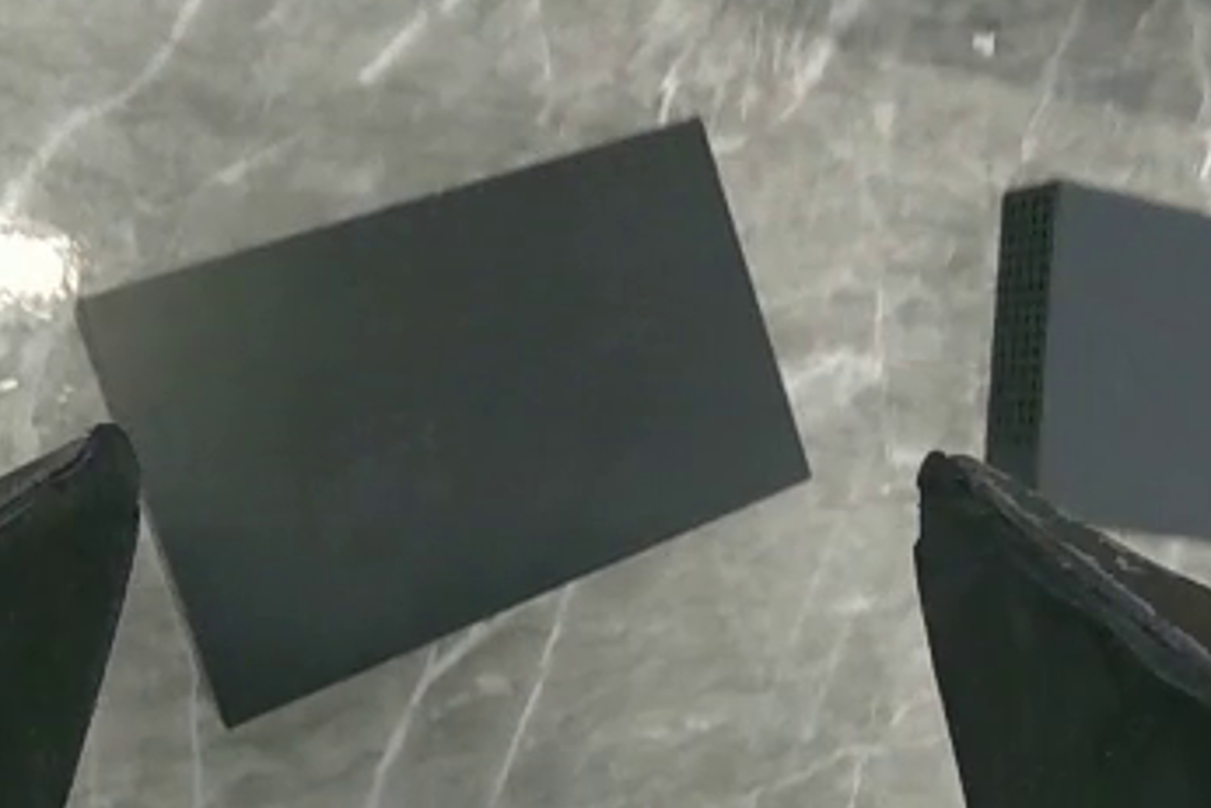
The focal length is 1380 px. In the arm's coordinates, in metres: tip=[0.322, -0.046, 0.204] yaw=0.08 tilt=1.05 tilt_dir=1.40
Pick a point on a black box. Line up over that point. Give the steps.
Black box: at (1205, 376)
Spot straight below the gripper: (248, 473)
Error right in the image ≈ 0.283 m
Error up in the image ≈ 0.031 m
Image right, in the arm's axes = (cos(yaw), sin(yaw)) = (cos(0.08), sin(0.08)) = (0.997, 0.080)
Image up, in the arm's axes = (-sin(yaw), cos(yaw)) = (-0.080, 0.997)
Move = error right × image right + error up × image up = 0.283 × (0.997, 0.080) + 0.031 × (-0.080, 0.997) = (0.280, 0.054) m
New position = tip + move = (0.322, -0.046) + (0.280, 0.054) = (0.602, 0.008) m
Distance to move = √(0.280² + 0.054²) = 0.285 m
Lined up before moving (within 0.02 m)? 0.285 ≥ 0.02, so no
